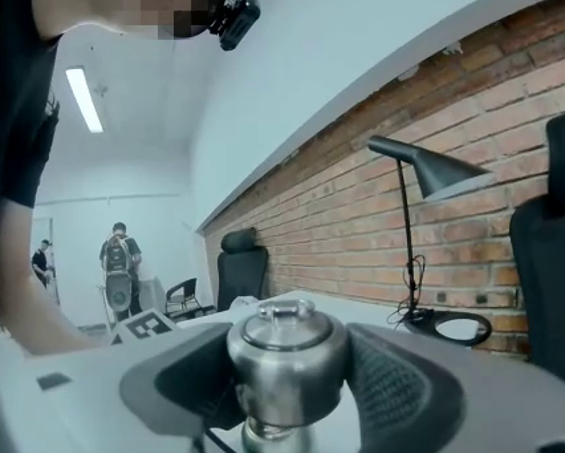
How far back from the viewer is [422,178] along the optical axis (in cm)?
34.5

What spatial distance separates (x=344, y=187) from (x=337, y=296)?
0.452 metres

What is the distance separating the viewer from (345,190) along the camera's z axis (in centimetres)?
73.0

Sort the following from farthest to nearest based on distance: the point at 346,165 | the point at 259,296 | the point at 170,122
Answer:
the point at 170,122 → the point at 259,296 → the point at 346,165

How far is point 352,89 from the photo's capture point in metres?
0.514

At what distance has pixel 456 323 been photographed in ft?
1.162

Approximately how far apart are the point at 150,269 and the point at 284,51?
11.298 ft

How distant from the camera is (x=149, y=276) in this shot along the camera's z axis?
2.893m

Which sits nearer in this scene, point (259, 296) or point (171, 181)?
point (259, 296)

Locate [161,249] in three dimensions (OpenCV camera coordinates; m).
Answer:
(-2.059, 0.386, 3.088)

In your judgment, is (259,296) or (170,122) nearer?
(259,296)

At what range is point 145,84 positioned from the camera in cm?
193.9

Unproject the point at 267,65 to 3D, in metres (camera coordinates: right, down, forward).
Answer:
(-0.084, -0.839, 0.873)

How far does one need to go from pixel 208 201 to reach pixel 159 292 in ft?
6.547

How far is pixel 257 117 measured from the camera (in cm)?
100.0

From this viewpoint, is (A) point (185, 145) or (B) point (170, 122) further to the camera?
(A) point (185, 145)

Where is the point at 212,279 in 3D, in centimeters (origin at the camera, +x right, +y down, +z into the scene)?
(-113.2, 86.3, 309.7)

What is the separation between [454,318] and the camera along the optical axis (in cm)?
37.1

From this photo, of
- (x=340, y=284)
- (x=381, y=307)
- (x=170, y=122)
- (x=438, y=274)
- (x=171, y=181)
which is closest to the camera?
(x=438, y=274)

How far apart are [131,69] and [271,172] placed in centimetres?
232.1

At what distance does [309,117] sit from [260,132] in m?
0.405

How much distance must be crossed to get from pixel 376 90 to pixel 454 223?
0.457 metres

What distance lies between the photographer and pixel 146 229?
300.1 cm
